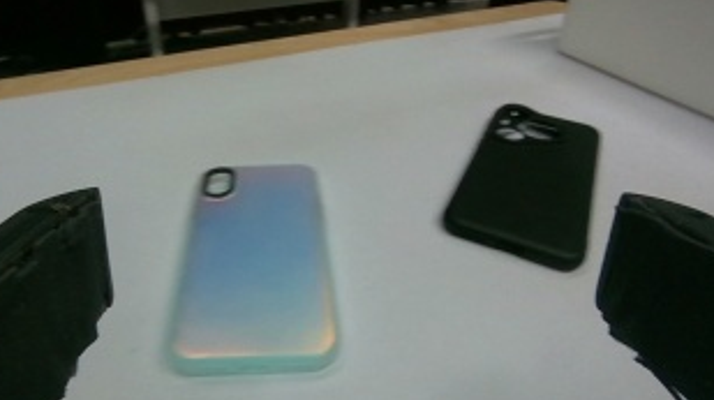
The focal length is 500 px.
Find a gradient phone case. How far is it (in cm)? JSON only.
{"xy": [255, 306], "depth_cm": 23.4}
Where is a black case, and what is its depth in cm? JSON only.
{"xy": [521, 202], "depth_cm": 29.5}
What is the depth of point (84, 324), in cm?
8.1
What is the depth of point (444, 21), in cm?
64.0
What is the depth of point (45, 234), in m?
0.073
